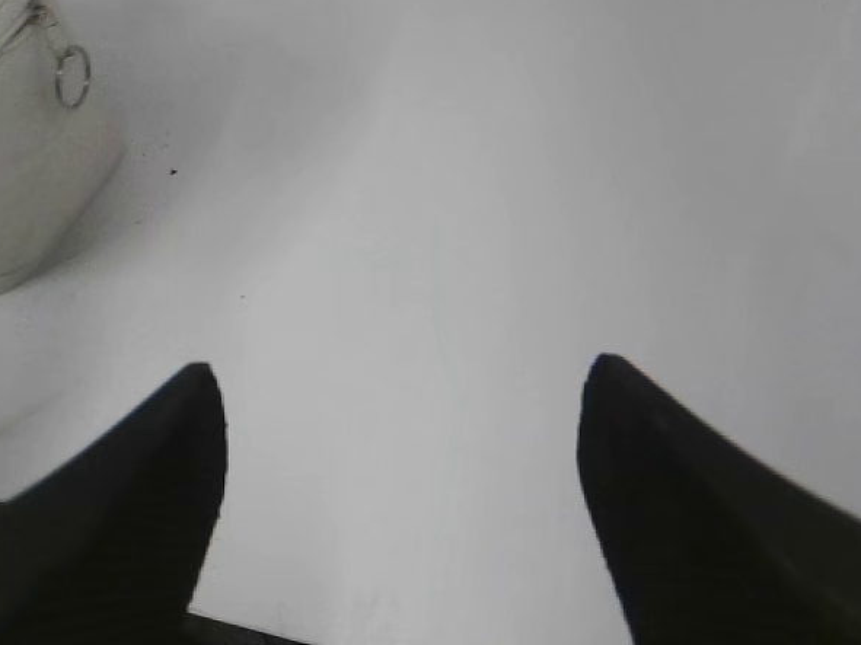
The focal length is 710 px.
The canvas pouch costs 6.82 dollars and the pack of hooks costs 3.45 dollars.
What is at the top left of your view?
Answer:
A pale, bag-like object with a ring
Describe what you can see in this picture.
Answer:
A mostly bare, pale grey surface is seen from above, with a pale object with a ring on it at one edge and two dark gripper fingers in the foreground.
How far does the bag at pixel <10, 165> lie from the point of view of this shot?
Answer:
0.306m
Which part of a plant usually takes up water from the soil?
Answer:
The roots
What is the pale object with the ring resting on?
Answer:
A pale grey surface
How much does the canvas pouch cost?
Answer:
6.82 dollars
how far is the bag at pixel <10, 165> off the gripper centerline, left or right?
Answer:
0.164m left
